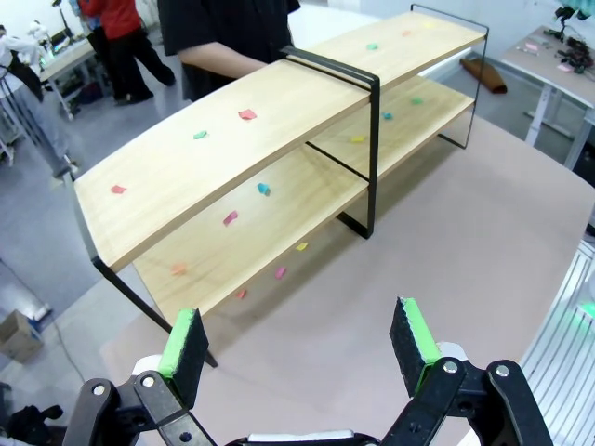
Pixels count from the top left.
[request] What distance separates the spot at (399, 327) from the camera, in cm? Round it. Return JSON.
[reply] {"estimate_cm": 13}
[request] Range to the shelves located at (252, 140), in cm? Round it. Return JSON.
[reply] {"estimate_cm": 39}
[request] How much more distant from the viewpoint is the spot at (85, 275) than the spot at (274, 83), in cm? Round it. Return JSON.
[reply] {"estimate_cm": 131}
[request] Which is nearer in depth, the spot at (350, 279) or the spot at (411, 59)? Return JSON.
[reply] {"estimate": "spot at (411, 59)"}
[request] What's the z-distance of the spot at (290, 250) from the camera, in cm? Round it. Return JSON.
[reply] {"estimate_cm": 52}
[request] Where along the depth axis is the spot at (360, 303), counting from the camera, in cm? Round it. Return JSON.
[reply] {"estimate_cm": 61}
